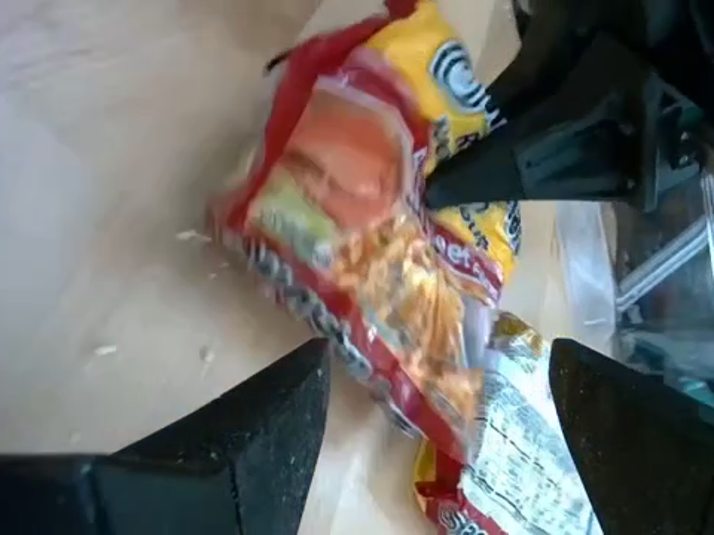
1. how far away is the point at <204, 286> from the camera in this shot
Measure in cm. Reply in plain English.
Depth: 13.2 centimetres.
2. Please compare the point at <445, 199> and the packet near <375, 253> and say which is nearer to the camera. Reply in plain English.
The packet near <375, 253>, by the look of it.
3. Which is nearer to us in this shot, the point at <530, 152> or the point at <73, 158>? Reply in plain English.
The point at <73, 158> is nearer the lens.
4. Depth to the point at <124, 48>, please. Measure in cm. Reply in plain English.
Close to 12.2 centimetres.
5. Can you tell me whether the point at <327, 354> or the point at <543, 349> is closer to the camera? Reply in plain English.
The point at <327, 354> is closer.
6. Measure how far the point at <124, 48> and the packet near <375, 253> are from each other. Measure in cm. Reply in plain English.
Estimated: 8.2 centimetres.
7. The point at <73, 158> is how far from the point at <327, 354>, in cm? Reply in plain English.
It comes to 7.1 centimetres.
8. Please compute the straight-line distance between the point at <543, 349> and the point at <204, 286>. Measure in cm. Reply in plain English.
Estimated: 16.6 centimetres.
